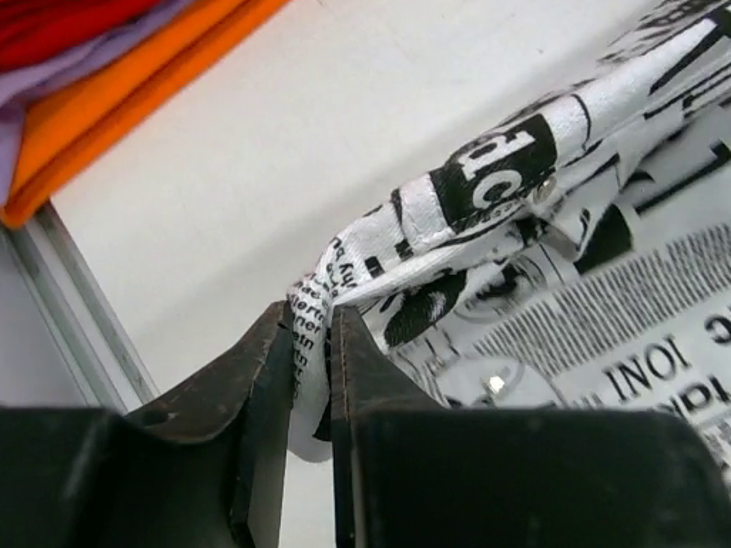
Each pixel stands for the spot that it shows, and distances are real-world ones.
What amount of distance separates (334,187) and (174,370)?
14.4 centimetres

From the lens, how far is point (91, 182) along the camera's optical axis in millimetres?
344

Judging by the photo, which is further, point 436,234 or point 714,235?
point 714,235

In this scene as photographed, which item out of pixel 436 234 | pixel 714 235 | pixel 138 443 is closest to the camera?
pixel 138 443

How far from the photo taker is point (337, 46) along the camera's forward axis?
13.55 inches

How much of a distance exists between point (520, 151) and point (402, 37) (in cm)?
23.5

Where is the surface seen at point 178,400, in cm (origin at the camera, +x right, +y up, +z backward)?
(-2.8, -1.9, -8.3)

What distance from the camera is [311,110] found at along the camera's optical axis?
340 millimetres

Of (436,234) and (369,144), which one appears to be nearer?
(436,234)

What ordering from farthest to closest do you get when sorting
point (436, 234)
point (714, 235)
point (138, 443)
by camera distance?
1. point (714, 235)
2. point (436, 234)
3. point (138, 443)

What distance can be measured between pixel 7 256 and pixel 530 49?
34.9 centimetres

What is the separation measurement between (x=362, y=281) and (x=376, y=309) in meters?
0.014

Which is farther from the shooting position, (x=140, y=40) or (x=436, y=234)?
(x=140, y=40)

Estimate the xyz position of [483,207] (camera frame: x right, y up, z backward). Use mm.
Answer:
(29, 17, -142)

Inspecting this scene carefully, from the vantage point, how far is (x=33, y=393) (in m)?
0.298

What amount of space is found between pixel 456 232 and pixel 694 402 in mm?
223

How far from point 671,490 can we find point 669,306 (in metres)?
0.302

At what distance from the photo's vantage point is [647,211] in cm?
29.2

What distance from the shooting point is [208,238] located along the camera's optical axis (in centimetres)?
33.3

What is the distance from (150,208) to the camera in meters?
0.339

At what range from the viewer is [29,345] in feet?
1.031

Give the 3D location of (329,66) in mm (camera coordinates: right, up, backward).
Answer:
(-22, 129, -343)

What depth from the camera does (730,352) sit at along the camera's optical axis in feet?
0.975
